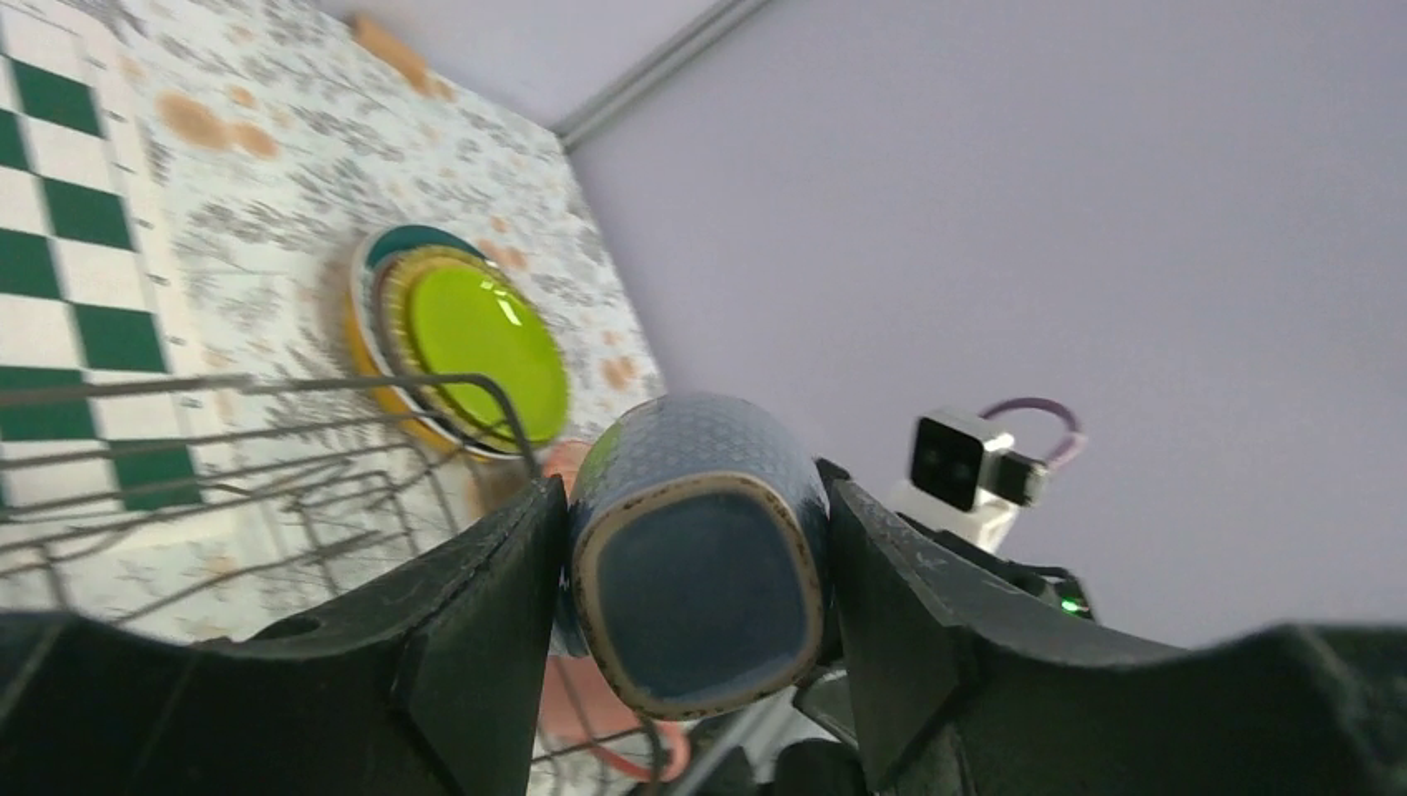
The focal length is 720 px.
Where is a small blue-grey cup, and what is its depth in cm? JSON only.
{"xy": [696, 576], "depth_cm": 12.5}
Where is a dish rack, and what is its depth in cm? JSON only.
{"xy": [306, 473], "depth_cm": 41.4}
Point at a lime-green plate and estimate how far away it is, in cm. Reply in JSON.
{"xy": [477, 330], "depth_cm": 55.4}
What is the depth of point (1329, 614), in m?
0.653
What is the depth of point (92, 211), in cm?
37.4
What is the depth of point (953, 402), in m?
0.782
